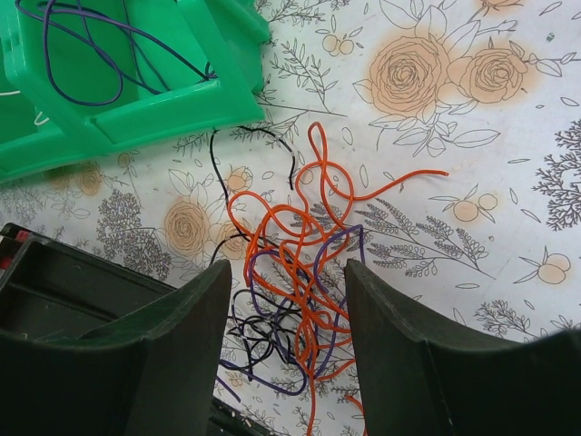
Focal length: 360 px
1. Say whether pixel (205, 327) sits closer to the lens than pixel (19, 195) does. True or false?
true
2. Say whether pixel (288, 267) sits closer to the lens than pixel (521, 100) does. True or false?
false
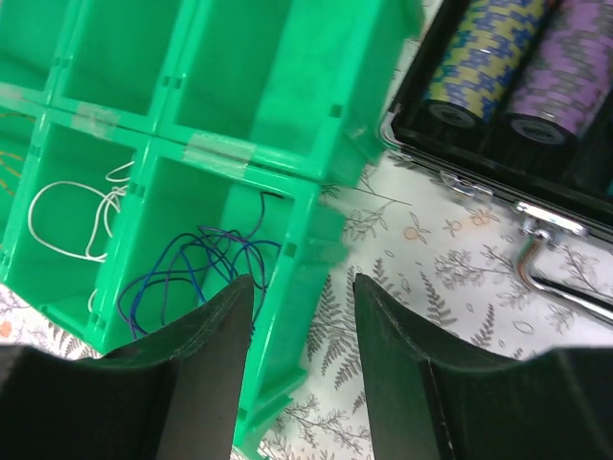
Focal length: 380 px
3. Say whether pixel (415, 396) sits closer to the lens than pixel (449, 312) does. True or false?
true
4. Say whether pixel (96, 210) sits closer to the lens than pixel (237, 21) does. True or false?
false
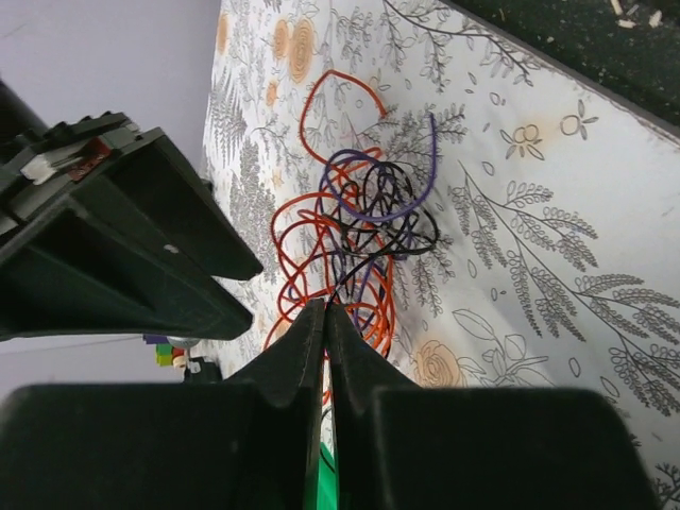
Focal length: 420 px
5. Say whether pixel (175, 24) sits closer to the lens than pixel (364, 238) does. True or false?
false
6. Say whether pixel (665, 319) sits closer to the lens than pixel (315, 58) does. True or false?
true
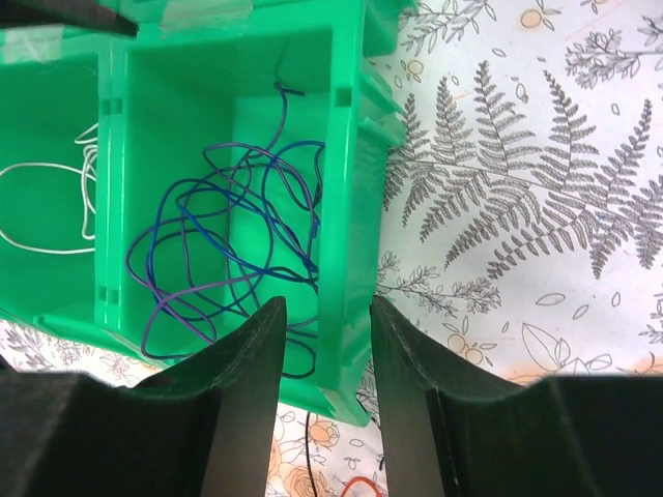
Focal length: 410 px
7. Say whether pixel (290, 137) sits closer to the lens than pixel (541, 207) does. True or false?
false
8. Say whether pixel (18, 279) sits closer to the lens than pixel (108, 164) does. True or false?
false
